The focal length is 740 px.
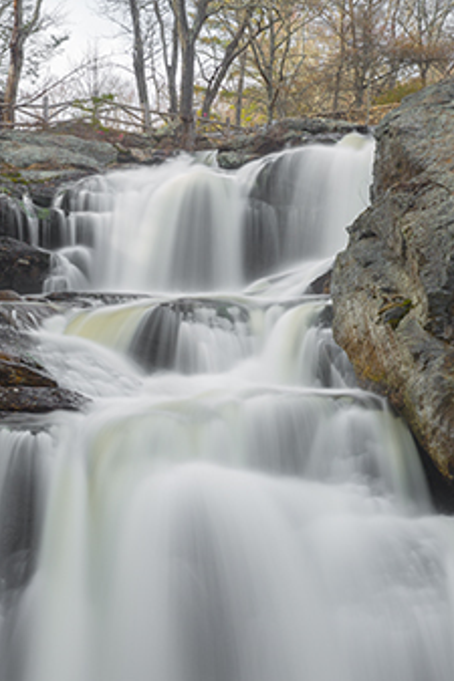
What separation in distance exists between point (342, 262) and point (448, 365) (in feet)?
7.22

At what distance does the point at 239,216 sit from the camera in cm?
1282

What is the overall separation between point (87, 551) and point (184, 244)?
822cm

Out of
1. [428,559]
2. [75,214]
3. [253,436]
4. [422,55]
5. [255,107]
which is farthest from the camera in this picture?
[255,107]

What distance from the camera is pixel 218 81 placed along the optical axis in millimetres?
23270

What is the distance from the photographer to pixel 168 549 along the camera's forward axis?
5.06 metres

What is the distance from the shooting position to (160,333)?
338 inches

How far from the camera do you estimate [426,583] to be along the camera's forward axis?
4.86m

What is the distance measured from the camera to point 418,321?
6.06 metres

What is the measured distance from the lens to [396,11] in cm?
2946

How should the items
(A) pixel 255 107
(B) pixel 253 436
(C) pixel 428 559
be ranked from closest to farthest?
(C) pixel 428 559
(B) pixel 253 436
(A) pixel 255 107

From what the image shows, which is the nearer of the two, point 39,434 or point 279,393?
point 39,434

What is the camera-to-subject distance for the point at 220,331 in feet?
28.3

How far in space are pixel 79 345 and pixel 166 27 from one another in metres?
26.5

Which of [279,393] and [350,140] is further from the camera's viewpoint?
[350,140]

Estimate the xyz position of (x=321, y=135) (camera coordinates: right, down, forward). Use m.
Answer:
(2.10, -4.59, 17.03)

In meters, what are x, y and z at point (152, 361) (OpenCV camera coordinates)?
(-0.85, 0.24, 8.37)

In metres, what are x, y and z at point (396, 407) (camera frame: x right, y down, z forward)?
(1.40, 0.57, 6.27)

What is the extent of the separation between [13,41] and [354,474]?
22348 millimetres

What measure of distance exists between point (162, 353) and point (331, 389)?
220cm

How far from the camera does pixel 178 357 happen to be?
8.43 m

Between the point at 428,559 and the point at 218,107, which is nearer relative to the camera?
the point at 428,559

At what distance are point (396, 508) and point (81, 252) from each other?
801cm
